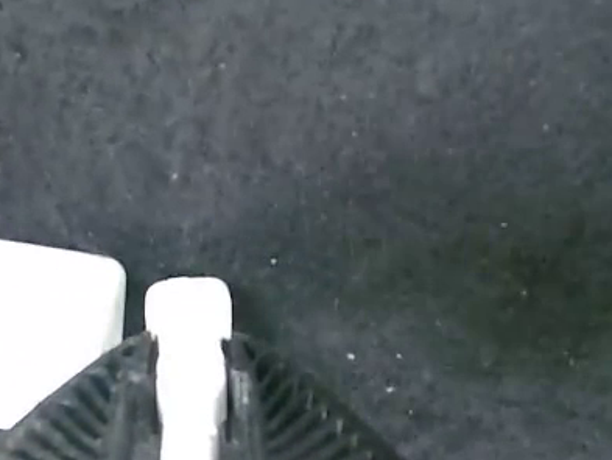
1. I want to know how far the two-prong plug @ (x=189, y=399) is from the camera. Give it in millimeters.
115 millimeters
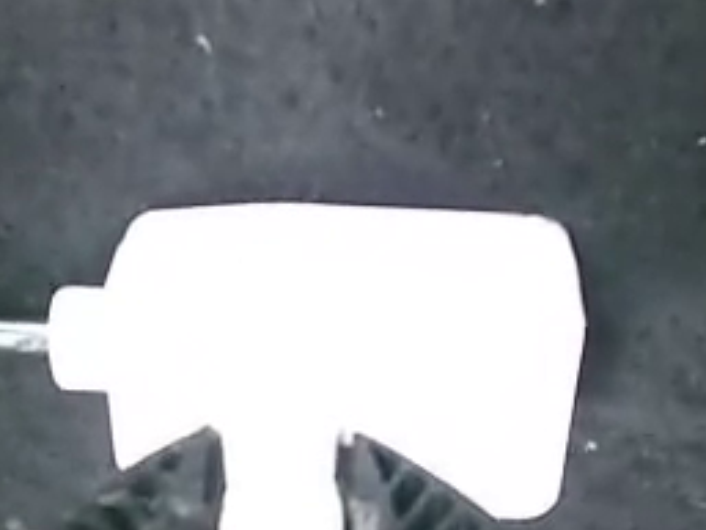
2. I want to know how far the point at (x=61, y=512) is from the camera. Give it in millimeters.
159 millimeters
